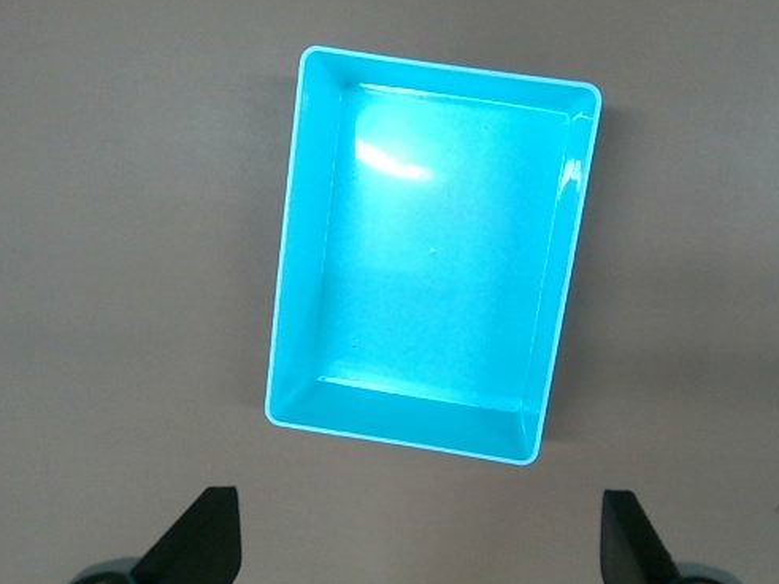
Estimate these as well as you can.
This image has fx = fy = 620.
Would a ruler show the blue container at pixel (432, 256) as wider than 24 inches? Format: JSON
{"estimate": false}

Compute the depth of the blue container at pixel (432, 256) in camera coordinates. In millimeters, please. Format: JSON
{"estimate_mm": 606}

